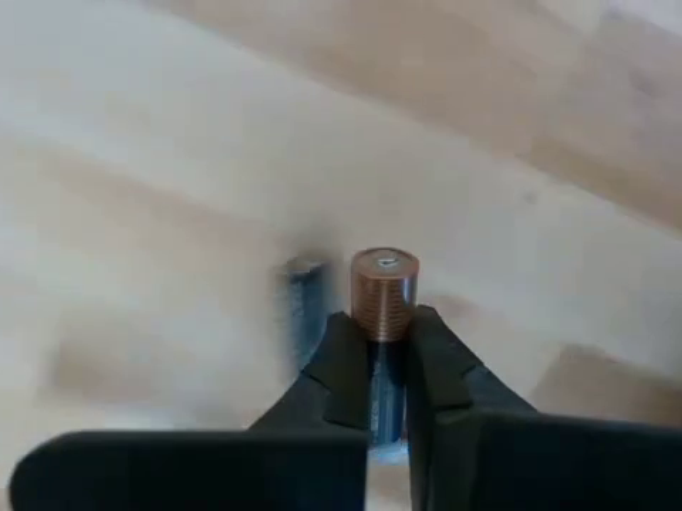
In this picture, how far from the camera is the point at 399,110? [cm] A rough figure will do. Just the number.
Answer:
13
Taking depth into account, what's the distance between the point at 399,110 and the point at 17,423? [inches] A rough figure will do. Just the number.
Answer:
7
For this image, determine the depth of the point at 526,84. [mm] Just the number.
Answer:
131
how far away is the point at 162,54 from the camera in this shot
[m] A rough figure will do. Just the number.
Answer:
0.12
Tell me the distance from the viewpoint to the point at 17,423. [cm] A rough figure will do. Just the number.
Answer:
16
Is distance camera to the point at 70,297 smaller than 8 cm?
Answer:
No.
